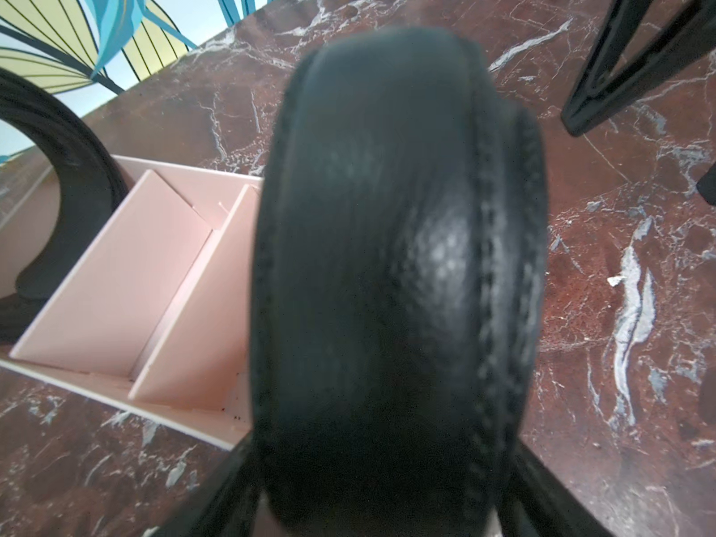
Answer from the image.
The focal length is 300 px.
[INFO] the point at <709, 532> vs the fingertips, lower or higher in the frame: lower
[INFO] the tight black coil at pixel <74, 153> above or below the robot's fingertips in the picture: above
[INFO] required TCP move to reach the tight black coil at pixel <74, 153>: left by 181 mm, up by 65 mm, forward by 127 mm
